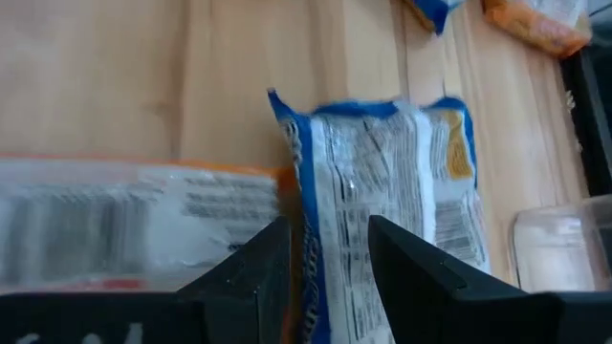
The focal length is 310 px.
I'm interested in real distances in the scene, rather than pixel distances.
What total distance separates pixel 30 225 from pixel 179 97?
7.7 centimetres

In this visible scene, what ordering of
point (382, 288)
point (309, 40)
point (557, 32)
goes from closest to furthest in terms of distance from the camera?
point (382, 288) < point (309, 40) < point (557, 32)

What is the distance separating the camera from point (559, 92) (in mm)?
328

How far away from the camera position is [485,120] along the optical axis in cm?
25.2

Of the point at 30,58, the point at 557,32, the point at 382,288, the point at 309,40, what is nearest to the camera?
the point at 382,288

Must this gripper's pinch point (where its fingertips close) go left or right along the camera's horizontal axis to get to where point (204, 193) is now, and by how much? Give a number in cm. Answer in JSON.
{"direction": "left", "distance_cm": 4.6}

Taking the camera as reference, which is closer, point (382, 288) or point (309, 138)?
point (382, 288)

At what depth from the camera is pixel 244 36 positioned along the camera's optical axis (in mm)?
164

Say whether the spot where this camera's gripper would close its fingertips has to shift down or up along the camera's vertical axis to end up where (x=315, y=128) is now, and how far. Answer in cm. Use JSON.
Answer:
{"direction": "up", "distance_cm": 3.7}

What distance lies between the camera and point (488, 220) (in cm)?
22.7

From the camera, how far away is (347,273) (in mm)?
116

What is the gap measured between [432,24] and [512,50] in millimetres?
121

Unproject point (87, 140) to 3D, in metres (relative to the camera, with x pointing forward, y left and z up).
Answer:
(0.121, 0.085, 0.013)

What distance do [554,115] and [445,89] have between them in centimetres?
16.6

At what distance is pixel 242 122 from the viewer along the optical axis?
153 millimetres

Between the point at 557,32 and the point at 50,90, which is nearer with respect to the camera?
the point at 50,90

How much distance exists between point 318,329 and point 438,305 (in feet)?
0.205

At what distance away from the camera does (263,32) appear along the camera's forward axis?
6.71 inches

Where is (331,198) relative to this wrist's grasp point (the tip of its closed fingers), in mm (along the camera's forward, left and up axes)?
(11, 0, 9)

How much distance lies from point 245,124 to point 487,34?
0.853 feet

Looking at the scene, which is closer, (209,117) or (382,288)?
(382,288)

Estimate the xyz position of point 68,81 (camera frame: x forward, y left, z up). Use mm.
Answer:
(123, 94, 37)

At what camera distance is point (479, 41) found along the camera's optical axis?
27.4cm

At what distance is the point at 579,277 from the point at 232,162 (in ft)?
1.043

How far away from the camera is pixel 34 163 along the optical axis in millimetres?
94

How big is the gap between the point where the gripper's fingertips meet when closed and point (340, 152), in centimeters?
3.3

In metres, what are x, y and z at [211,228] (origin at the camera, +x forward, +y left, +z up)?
(0.110, 0.032, -0.019)
